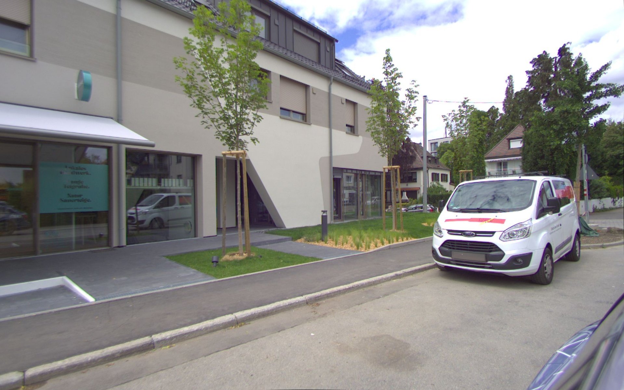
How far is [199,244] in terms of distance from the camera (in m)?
9.00

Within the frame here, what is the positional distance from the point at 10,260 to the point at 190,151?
5.04 m

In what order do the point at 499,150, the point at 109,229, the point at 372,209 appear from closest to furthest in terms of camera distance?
the point at 109,229, the point at 372,209, the point at 499,150

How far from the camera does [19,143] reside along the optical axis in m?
7.65

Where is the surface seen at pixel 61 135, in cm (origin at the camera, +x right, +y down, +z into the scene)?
(-422, -92, 552)

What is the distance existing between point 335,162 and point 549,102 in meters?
8.67

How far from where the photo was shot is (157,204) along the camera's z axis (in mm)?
16674

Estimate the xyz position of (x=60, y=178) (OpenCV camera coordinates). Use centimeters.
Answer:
(-615, -29, 801)

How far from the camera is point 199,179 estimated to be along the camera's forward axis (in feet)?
35.4

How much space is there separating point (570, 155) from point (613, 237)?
17.9 meters

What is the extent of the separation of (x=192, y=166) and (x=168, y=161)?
1890mm

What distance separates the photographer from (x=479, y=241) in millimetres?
5846

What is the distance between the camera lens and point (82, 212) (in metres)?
9.35

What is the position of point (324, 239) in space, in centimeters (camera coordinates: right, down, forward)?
(53, 144, 1010)

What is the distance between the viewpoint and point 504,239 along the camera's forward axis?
546 cm

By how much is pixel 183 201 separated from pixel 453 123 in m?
14.0

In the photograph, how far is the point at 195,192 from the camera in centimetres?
1084

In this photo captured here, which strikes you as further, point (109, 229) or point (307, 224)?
point (307, 224)

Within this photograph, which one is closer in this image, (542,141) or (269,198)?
(269,198)

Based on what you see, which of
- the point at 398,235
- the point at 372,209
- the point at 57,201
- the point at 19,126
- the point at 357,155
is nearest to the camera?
the point at 19,126

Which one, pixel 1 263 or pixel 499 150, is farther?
pixel 499 150

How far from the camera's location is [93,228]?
968 cm

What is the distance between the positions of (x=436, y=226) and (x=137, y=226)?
1343 centimetres
